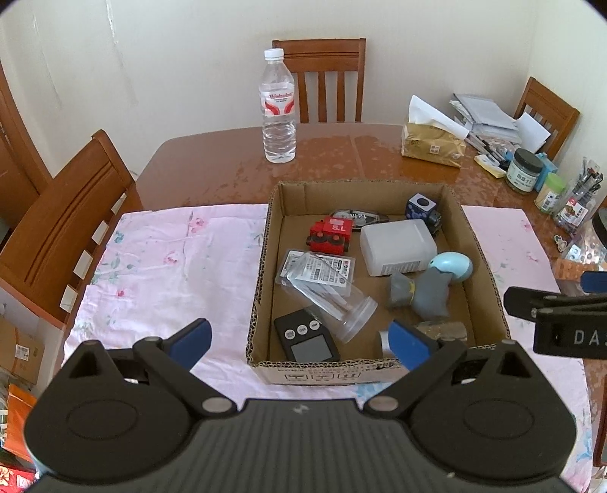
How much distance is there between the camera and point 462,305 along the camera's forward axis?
301 mm

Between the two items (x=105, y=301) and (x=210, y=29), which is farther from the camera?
(x=210, y=29)

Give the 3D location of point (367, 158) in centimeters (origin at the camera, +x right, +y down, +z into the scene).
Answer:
(13.4, -19.1, 52.9)

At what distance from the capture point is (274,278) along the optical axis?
33.8 centimetres

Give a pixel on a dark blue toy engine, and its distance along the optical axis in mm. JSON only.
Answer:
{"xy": [423, 211], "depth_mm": 344}

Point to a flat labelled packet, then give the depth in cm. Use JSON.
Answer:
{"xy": [319, 271], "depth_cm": 32.8}

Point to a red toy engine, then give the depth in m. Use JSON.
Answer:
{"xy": [329, 235], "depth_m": 0.350}

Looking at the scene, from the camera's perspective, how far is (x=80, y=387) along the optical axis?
53 millimetres

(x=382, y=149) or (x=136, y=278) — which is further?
(x=382, y=149)

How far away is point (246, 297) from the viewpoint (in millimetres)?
346

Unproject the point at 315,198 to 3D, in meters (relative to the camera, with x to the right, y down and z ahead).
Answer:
(0.022, -0.079, 0.391)

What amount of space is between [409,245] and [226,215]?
0.278 m

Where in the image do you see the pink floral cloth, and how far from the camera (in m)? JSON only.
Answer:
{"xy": [163, 266], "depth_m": 0.381}

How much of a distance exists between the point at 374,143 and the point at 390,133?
7.4 centimetres

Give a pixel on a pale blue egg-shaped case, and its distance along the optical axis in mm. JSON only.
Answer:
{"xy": [453, 267], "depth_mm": 278}

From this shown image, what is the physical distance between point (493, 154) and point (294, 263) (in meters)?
0.558

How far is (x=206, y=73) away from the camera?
1.032 metres

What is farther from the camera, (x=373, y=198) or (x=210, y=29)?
(x=210, y=29)

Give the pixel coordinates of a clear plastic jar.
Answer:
[330, 300]

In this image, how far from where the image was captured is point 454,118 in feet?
3.872

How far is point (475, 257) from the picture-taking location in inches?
11.37

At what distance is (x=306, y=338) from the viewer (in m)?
0.286

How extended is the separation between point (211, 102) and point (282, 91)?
0.936 m
